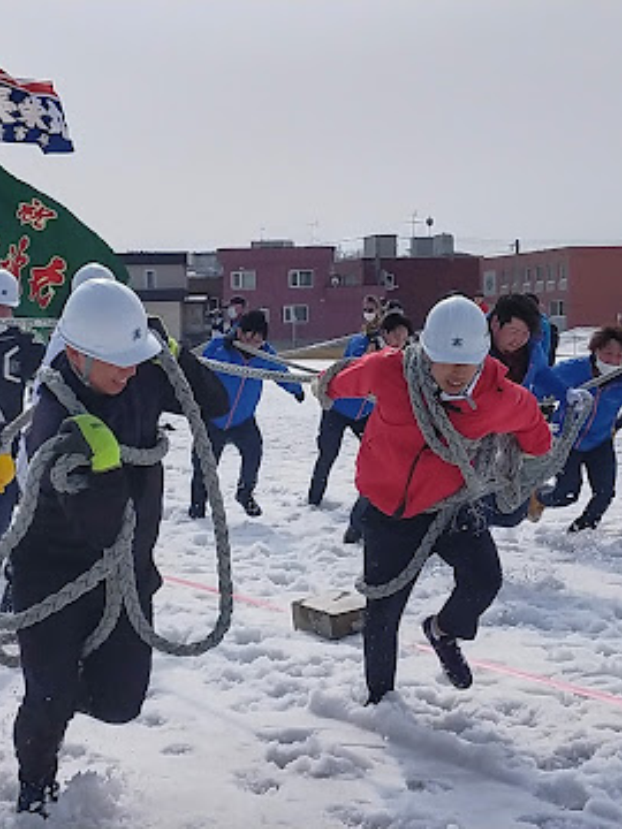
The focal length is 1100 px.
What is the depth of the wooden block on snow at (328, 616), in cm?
551.2
